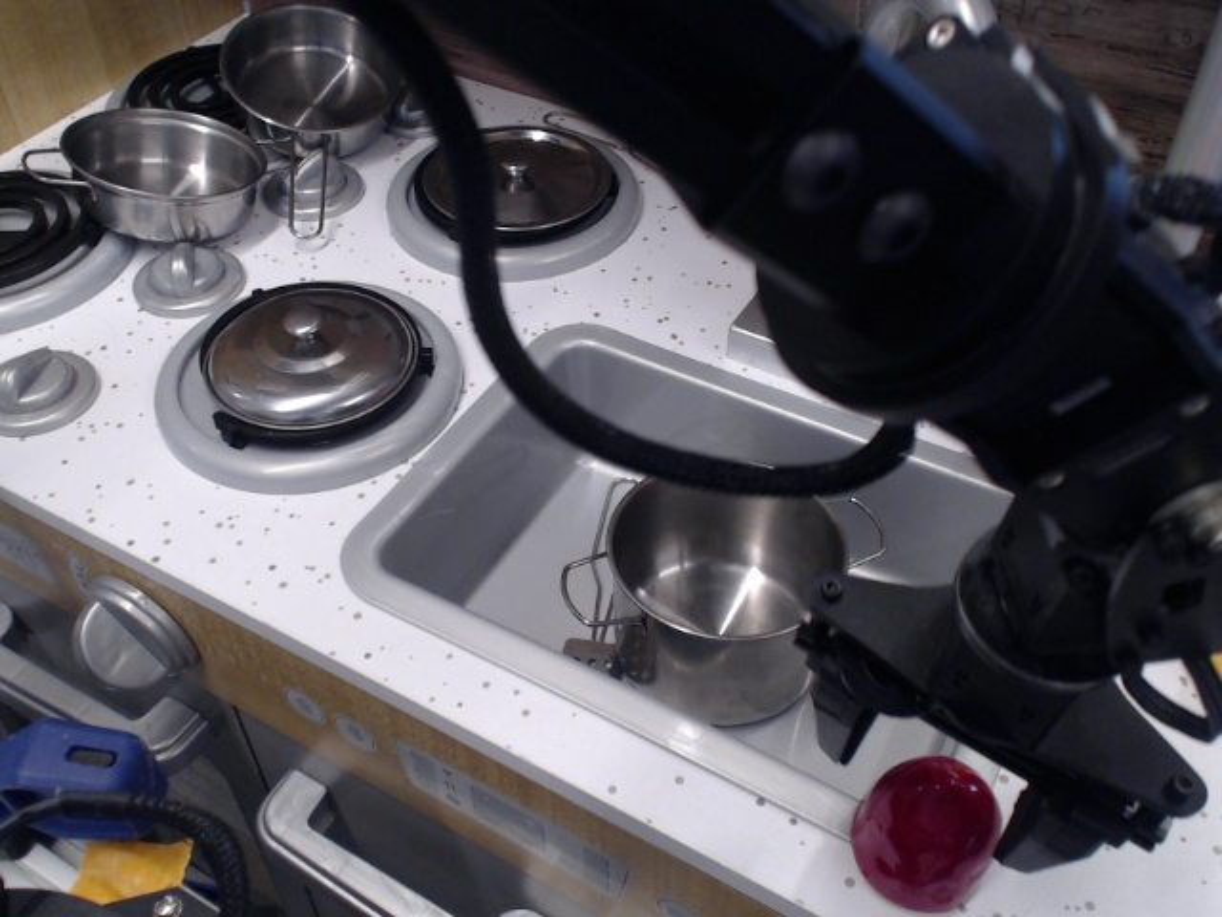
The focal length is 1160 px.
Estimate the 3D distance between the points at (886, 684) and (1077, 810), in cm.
5.4
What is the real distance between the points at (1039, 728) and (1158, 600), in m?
0.07
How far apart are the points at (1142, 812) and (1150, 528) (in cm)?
12.9
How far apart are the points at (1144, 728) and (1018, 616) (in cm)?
6.6
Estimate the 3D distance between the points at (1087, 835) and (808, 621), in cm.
8.5
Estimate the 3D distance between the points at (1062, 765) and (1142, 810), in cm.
2.7
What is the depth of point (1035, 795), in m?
0.32
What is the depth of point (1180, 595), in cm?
22.1
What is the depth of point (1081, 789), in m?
0.29
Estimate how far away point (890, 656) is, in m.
0.29
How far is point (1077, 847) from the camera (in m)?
0.29
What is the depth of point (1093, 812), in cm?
28.4
